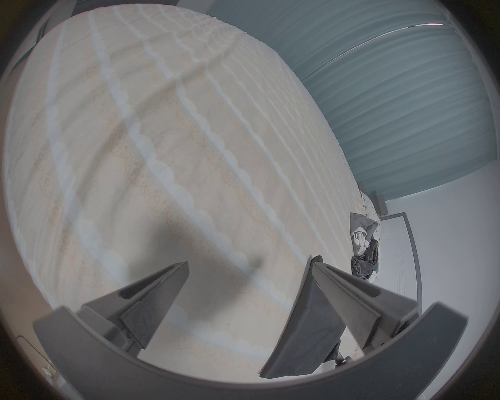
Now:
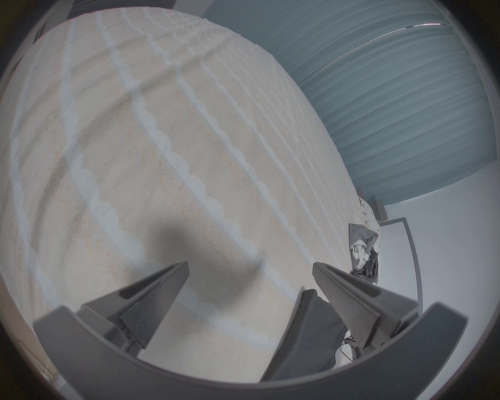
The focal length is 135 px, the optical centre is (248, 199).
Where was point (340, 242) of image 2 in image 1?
[342, 227]
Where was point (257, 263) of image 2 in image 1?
[276, 226]
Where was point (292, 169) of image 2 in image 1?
[299, 156]
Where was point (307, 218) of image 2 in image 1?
[313, 198]
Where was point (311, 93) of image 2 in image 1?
[314, 89]
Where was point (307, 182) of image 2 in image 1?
[312, 169]
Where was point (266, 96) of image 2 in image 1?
[274, 93]
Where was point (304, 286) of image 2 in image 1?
[312, 255]
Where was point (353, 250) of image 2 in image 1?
[354, 236]
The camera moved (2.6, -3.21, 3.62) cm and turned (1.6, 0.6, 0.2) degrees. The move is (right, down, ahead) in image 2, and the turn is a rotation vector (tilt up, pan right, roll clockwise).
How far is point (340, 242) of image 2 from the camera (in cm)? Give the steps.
Match in image 1: (342, 227)
Lens distortion: too large to triangulate
Depth ≈ 36.8 cm
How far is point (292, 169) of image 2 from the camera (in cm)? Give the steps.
Match in image 1: (299, 156)
Lens distortion: small
With the camera's turn undone = (299, 156) rotated by (-1.6, -0.6, -0.2) degrees = (297, 160)
Shift in y = 160 − 169 = -9 px, too small to triangulate
Depth ≈ 26.4 cm
